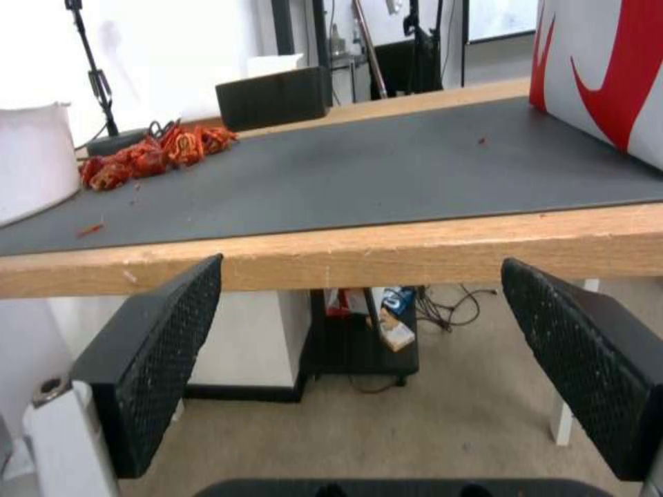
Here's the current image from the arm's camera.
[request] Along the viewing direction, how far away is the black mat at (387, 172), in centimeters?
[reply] 32.0 cm
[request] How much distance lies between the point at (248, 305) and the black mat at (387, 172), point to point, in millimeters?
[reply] 892 mm
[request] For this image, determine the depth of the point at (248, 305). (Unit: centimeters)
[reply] 112.5 cm
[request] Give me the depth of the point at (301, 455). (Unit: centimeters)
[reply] 106.6 cm
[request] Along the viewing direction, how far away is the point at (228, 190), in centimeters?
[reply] 36.6 cm
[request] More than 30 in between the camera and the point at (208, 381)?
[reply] yes
